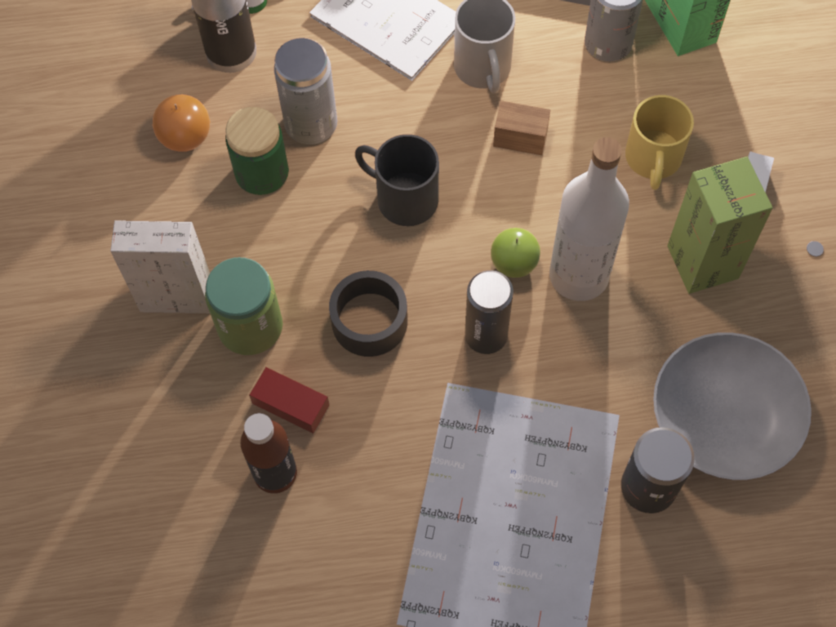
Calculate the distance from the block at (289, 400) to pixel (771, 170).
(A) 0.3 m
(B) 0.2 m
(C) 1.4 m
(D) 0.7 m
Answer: D
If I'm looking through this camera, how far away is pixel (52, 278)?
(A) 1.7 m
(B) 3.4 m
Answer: A
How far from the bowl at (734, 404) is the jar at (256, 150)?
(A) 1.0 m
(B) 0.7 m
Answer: B
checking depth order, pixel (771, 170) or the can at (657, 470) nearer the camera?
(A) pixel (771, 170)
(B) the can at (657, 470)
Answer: B
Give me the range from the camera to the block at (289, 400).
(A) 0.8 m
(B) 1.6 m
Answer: B
